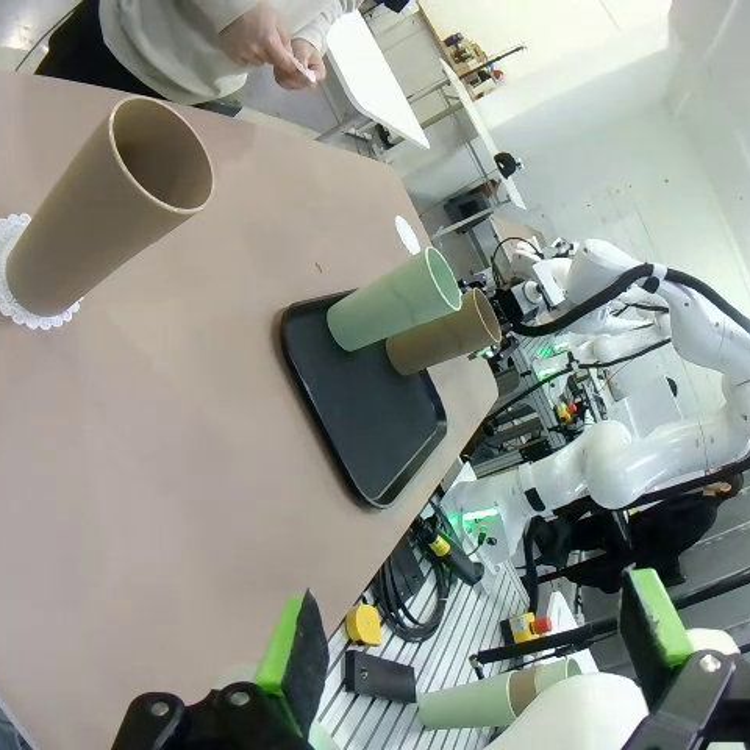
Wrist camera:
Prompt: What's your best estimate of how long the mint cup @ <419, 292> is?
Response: approx. 7 inches

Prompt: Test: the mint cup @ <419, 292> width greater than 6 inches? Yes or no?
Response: no

